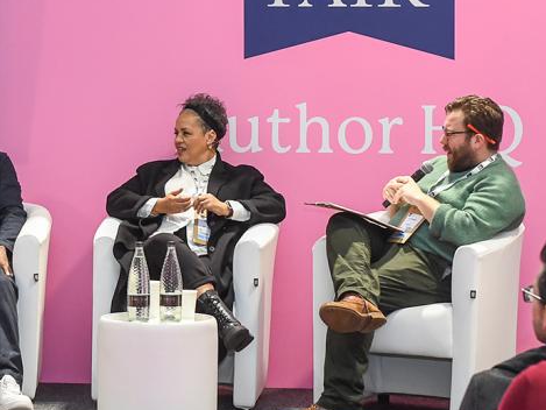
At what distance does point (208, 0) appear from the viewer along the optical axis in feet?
18.7

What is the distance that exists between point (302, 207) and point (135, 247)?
2.95ft

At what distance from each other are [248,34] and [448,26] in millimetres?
879

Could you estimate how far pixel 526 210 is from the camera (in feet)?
18.9

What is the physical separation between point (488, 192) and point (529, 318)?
1.04m

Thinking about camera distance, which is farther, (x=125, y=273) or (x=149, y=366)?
(x=125, y=273)

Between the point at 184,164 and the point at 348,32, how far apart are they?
945mm

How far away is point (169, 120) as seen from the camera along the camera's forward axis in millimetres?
5785

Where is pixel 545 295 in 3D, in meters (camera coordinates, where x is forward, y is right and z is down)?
(2.71, 0.56, 0.19)

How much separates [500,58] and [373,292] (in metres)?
1.42

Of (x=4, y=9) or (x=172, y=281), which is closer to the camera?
(x=172, y=281)

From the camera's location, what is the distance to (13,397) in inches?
186

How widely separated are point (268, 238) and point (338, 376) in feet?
2.22

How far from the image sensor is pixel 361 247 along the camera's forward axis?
4951mm

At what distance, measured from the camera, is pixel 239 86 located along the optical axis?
5.74m

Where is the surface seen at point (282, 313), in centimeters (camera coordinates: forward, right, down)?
(583, 4, 49)

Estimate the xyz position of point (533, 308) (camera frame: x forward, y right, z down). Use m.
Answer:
(2.76, 0.55, 0.22)

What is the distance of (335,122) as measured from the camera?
575 cm

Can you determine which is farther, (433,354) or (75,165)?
(75,165)

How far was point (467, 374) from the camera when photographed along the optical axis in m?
4.81

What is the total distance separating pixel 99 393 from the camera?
172 inches
